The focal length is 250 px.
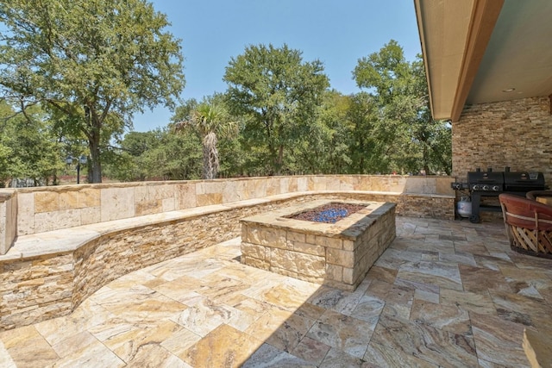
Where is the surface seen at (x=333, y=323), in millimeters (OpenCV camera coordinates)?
(474, 1154, 2023)

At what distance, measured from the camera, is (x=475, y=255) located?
3.60m

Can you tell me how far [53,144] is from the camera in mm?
12797

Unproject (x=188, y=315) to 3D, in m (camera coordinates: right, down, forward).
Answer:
(-0.77, 1.16, 2.15)

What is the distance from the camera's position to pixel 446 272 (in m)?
3.00

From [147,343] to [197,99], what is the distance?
76.3 ft

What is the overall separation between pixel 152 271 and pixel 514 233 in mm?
5202

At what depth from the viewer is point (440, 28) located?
2814mm

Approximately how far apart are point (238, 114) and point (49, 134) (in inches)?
364

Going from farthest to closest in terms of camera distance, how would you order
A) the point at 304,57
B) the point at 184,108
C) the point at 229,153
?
the point at 184,108 → the point at 229,153 → the point at 304,57

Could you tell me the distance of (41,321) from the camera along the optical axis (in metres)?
2.12

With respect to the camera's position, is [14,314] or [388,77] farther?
[388,77]

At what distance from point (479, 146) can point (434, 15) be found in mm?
5229

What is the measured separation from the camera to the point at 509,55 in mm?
3559

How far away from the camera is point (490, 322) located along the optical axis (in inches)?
78.9

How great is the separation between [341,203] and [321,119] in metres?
10.3

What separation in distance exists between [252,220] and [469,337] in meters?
2.39

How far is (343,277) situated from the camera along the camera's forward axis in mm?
2617

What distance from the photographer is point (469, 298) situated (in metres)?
2.39

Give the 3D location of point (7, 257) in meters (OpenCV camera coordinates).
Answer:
(-2.17, 0.59, 1.98)

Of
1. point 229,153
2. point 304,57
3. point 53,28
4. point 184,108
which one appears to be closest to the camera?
point 53,28

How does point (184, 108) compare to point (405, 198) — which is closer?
point (405, 198)

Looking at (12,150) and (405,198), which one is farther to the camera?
(12,150)
